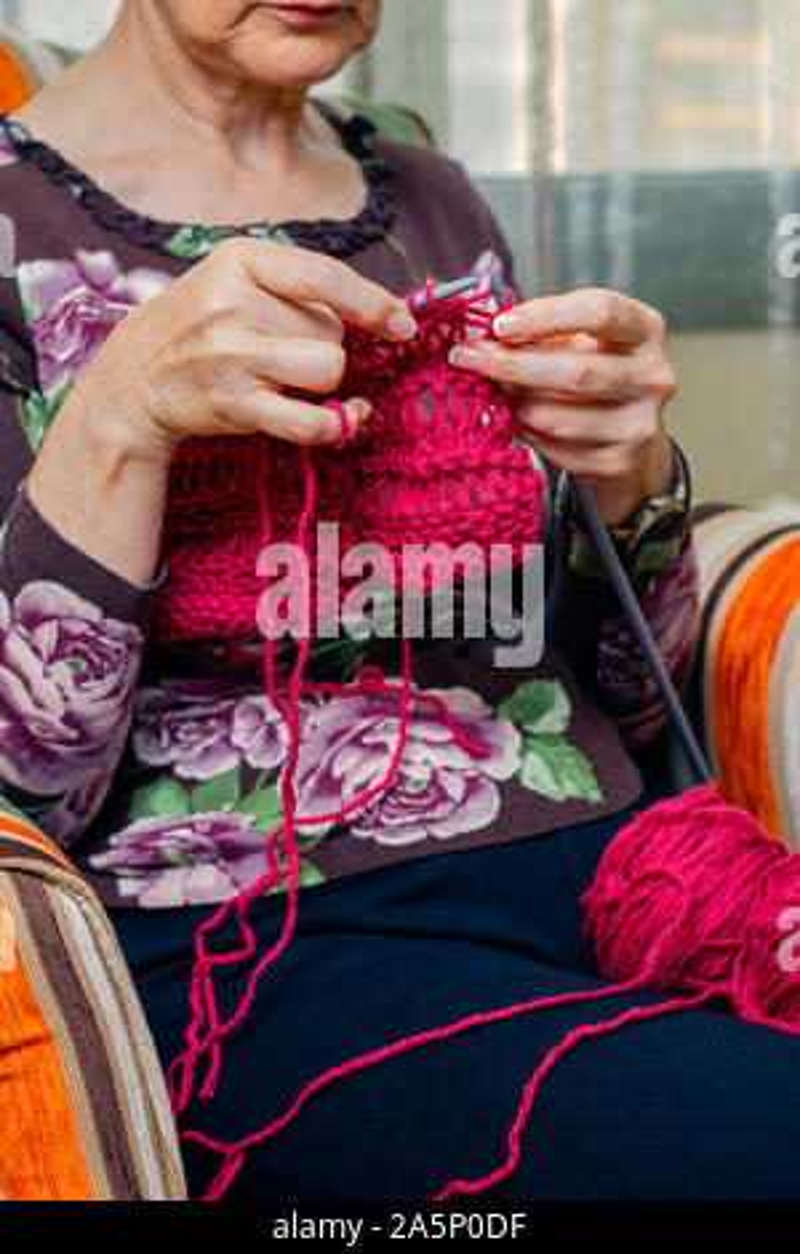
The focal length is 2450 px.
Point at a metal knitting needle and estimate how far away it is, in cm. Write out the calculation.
Position in the image: (638, 625)
Edges: (494, 289), (708, 780)
Size in pixels = √((708 − 494)² + (780 − 289)²) = 536 px
Actual size ≈ 28.0 cm
Distance = focal length × actual size ÷ size in pixels = 2450 × 28.0 ÷ 536 = 128.0 cm
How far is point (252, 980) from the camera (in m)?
1.148
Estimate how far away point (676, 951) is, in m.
1.184
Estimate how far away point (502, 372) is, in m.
1.168
